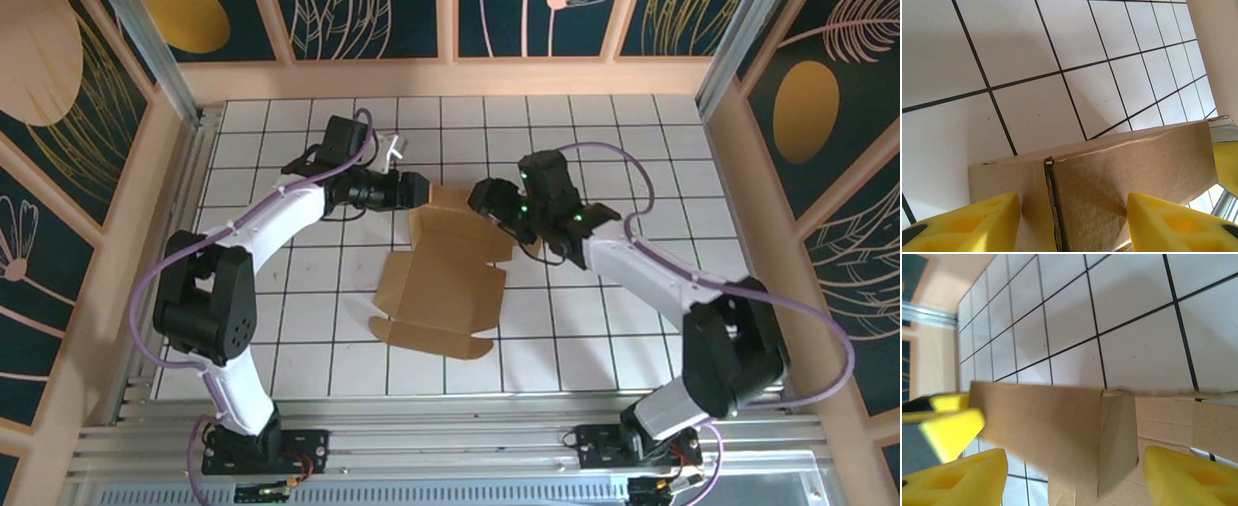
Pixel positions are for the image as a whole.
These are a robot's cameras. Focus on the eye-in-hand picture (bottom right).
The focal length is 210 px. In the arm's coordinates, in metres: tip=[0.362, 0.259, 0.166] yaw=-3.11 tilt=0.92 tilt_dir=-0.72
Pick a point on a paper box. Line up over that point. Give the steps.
Paper box: pixel (1059, 421)
Where the gripper would land: (1077, 457)
Error right in the picture ~ -0.010 m
Error up in the picture ~ 0.016 m
Picture right, in the arm's axes = (cos(yaw), sin(yaw)) = (cos(-3.11), sin(-3.11)) = (-1.000, -0.032)
Picture up, in the arm's axes = (-sin(yaw), cos(yaw)) = (0.032, -1.000)
Move = error right * picture right + error up * picture up = -0.010 * (-1.000, -0.032) + 0.016 * (0.032, -1.000) = (0.011, -0.016) m
Goal = tip + move = (0.362, 0.259) + (0.011, -0.016) = (0.373, 0.243) m
Length of the move = sqrt(0.011**2 + (-0.016)**2) = 0.019 m
Already lined up (within 0.02 m)? 0.019 < 0.02, so yes
